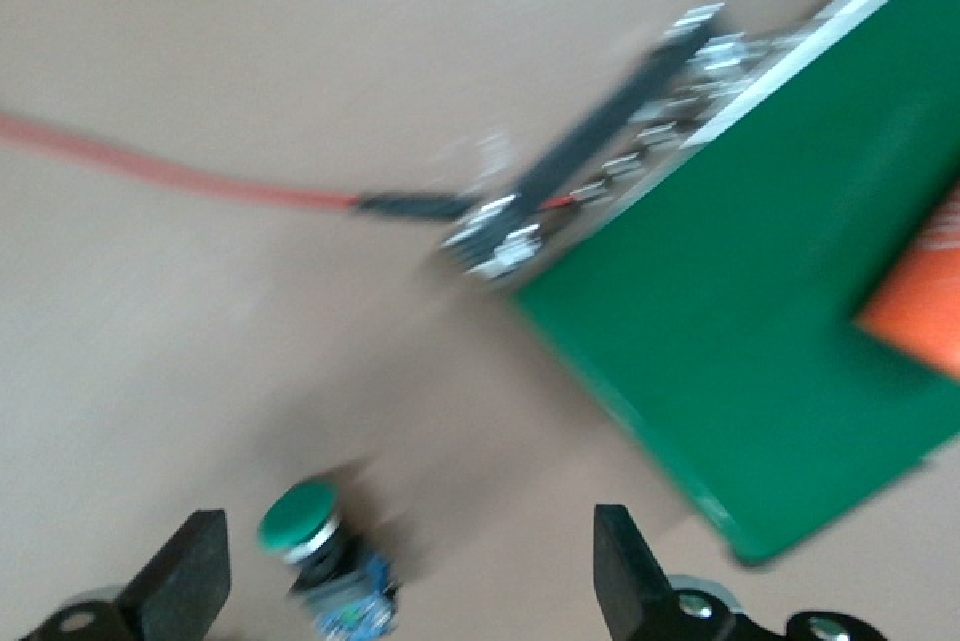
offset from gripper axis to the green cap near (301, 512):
6.1 cm left; 5.3 cm down.
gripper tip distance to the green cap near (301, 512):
14.4 cm.
